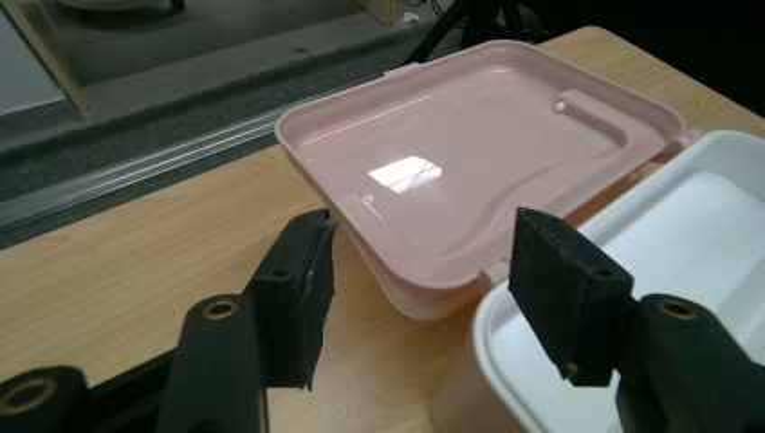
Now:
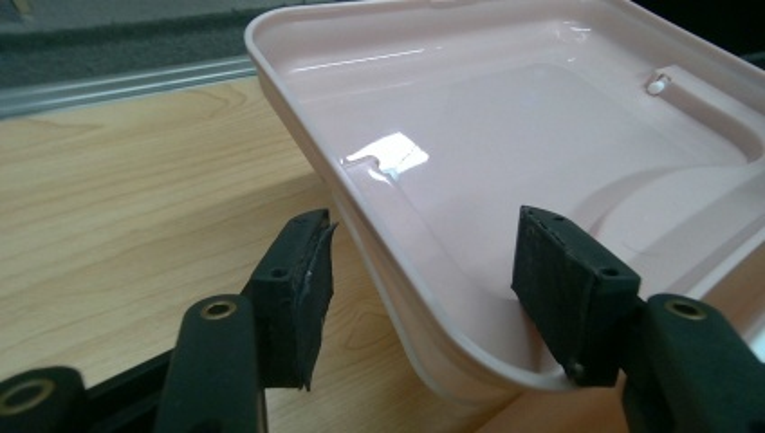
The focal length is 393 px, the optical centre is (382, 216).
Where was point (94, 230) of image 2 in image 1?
[194, 263]
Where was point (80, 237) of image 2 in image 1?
[187, 269]
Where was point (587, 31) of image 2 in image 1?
[511, 70]
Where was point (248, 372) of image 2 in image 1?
on the gripper
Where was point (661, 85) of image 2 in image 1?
[562, 105]
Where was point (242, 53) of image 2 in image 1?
[263, 111]
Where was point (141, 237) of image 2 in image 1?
[224, 264]
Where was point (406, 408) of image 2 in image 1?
[414, 353]
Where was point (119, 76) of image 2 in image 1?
[163, 149]
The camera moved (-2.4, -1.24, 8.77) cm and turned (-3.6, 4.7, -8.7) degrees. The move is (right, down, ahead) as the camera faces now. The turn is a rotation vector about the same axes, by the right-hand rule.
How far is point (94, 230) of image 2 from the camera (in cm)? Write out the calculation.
In image 1: (194, 263)
Lens distortion: small
Corrected for the turn = (194, 263) rotated by (3.6, -4.7, 8.7) degrees = (150, 207)
Shift in x = 150 - 94 = 56 px
Pixels from centre = 150 - 382 = -232 px
Depth = (focal length * move right - pixels from centre * move ahead) / shift = (393 * (-2.4) - (-232) * 8.77) / 56 = (-943.2 - (-2034.64)) / 56 = 1091.44 / 56 = 19.5 cm
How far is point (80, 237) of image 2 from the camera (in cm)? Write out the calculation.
In image 1: (187, 269)
Lens distortion: small
Corrected for the turn = (187, 269) rotated by (3.6, -4.7, 8.7) degrees = (142, 212)
Shift in x = 142 - 80 = 62 px
Pixels from centre = 142 - 382 = -240 px
Depth = (focal length * move right - pixels from centre * move ahead) / shift = (393 * (-2.4) - (-240) * 8.77) / 62 = (-943.2 - (-2104.8)) / 62 = 1161.6 / 62 = 18.7 cm
